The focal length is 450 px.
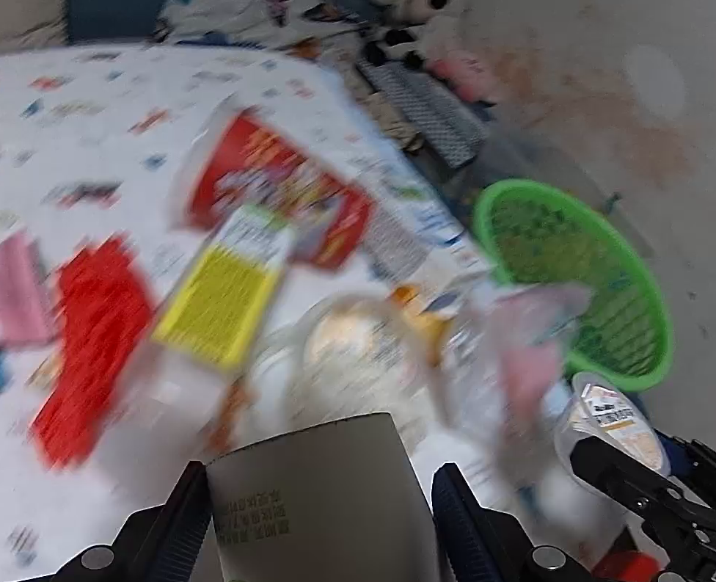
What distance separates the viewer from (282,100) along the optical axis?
47.9cm

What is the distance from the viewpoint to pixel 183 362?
0.17 m

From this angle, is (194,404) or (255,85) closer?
(194,404)

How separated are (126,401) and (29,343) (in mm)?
84

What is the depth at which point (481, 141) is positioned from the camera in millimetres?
1070

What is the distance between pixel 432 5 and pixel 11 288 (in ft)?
4.59

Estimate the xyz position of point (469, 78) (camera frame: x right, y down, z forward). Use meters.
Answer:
(0.331, -0.627, 1.191)

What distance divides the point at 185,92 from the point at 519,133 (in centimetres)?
87.8

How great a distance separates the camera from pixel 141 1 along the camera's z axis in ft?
3.02

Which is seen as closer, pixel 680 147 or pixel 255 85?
pixel 255 85

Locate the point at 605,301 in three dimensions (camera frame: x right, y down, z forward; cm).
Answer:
(32.4, 0.3, 52.9)

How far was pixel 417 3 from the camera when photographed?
1203mm

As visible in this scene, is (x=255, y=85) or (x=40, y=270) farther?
(x=255, y=85)

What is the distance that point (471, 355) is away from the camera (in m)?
0.24

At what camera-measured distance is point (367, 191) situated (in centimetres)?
32.0

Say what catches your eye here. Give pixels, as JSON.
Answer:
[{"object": "yellow-labelled clear bottle", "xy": [222, 299]}]

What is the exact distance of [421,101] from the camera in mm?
1210

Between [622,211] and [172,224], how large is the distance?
1.06 metres
